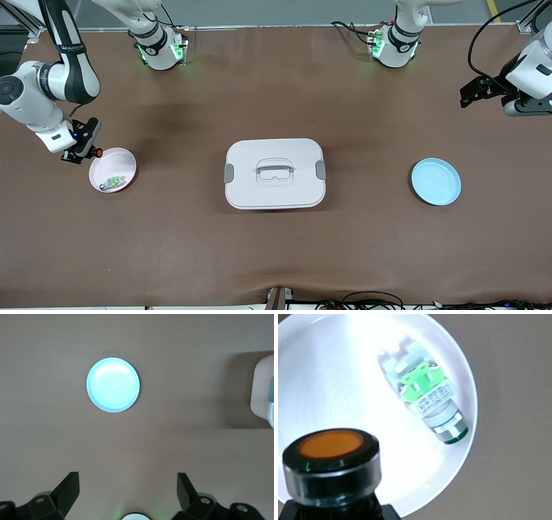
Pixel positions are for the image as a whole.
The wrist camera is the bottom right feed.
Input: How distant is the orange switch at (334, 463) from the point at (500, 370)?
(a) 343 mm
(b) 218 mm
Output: (b) 218 mm
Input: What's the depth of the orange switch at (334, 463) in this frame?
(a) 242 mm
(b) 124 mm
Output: (b) 124 mm
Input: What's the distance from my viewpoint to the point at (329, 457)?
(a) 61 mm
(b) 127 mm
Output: (b) 127 mm
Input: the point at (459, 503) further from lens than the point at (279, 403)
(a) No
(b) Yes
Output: (b) Yes
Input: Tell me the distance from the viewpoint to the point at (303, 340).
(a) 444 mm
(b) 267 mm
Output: (b) 267 mm
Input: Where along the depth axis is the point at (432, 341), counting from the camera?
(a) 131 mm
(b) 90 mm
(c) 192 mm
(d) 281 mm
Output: (d) 281 mm
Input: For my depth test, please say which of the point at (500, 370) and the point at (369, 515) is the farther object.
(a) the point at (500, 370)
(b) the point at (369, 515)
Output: (a) the point at (500, 370)
